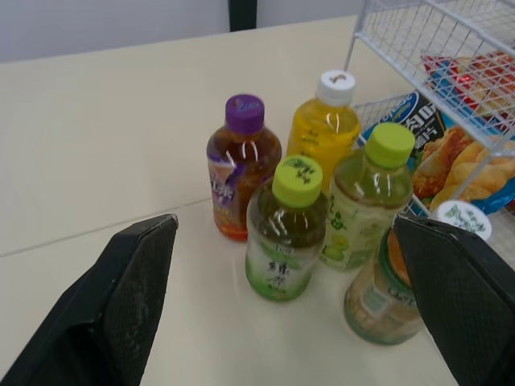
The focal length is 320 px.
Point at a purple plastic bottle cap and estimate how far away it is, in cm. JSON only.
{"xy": [244, 108], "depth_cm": 23.4}
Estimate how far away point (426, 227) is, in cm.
8.6
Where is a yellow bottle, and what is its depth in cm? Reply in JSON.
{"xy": [324, 133], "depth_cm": 27.8}
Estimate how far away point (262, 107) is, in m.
0.236
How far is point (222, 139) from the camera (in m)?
0.252
